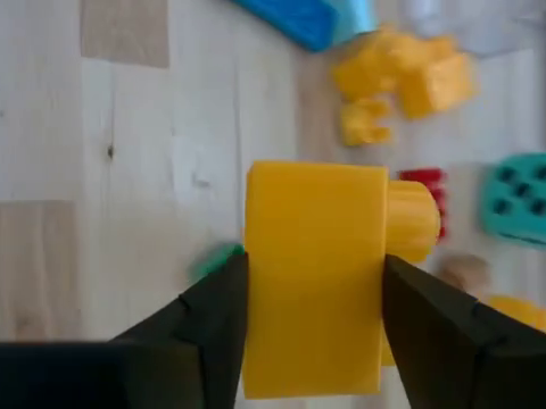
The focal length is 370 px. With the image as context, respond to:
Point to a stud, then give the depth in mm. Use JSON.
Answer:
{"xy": [414, 219], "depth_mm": 109}

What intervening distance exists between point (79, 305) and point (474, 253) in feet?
1.174

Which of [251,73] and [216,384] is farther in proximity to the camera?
[251,73]

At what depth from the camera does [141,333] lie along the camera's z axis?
62 millimetres

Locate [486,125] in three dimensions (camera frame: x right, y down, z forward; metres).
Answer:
(0.229, -0.085, 0.389)

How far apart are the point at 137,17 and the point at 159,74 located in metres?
0.033

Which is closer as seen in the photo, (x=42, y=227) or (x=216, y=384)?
(x=216, y=384)

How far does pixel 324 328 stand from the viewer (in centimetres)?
10.2

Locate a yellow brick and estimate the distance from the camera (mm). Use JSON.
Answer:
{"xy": [315, 273], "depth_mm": 101}

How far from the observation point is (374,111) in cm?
28.3

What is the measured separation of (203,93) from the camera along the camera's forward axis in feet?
0.746

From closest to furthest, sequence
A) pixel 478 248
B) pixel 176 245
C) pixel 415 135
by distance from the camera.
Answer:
pixel 176 245 → pixel 415 135 → pixel 478 248

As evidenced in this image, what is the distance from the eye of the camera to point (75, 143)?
19.2 centimetres

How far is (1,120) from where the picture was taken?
176 millimetres

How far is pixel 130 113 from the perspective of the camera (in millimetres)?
206

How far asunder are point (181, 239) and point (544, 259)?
460 mm

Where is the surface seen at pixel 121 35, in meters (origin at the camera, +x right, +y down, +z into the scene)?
(-0.083, -0.093, 0.204)

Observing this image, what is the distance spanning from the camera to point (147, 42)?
0.693 feet

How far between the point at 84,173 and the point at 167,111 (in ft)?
0.188
